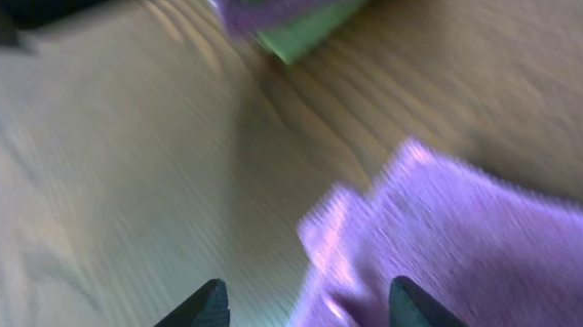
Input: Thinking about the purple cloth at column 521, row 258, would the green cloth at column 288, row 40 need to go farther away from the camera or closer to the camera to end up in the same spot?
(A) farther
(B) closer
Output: (B)
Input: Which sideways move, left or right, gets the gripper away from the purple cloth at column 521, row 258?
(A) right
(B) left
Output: (B)
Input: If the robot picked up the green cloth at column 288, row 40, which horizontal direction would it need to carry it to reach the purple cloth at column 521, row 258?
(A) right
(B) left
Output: (A)
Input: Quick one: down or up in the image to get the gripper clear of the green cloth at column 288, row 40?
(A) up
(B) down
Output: (B)
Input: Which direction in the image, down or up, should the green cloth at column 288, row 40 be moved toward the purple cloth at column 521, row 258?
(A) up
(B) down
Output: (B)
